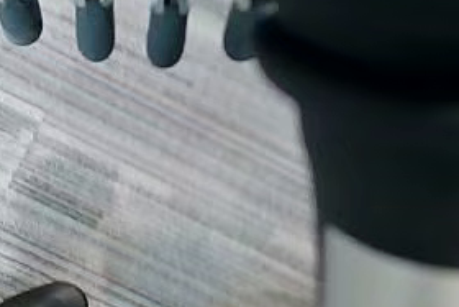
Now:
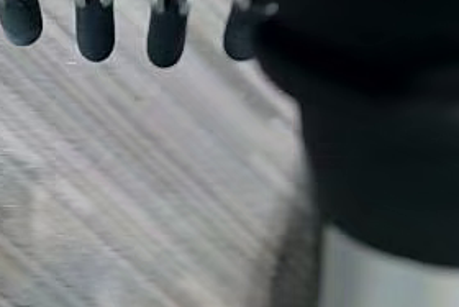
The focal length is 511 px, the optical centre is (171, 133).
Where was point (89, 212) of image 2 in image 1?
[170, 196]
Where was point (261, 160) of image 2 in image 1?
hidden
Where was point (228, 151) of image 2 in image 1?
[285, 109]
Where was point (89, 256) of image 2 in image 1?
[180, 235]
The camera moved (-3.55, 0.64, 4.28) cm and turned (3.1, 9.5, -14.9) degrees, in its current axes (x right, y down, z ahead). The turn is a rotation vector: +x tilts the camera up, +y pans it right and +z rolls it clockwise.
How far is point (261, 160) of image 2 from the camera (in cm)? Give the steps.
Same point in image 1: hidden, so can't triangulate
Depth ~ 65.9 cm
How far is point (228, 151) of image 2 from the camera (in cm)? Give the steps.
Same point in image 1: (285, 109)
Lens distortion: small
Without the rotation = (285, 109) rotated by (-3.1, -9.5, 14.9) degrees = (198, 155)
Disparity in x = 198 - 228 = -30 px
Pixels from centre = 198 - 171 = 27 px
Depth = (focal length * move right - pixels from centre * move ahead) / disparity = (511 * (-3.55) - 27 * 4.28) / (-30) = (-1814.05 - 115.56) / (-30) = -1929.61 / (-30) = 64.3 cm
